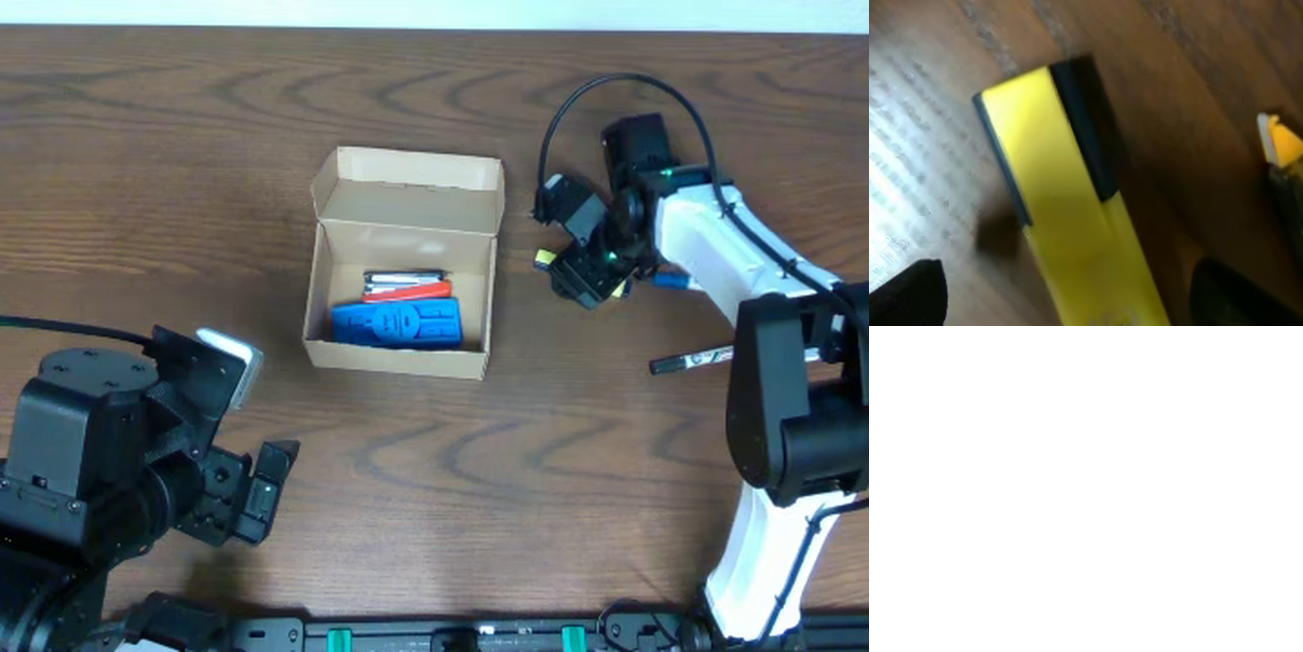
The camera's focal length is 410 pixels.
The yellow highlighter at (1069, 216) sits 0.7 in from the gripper's fingertips.
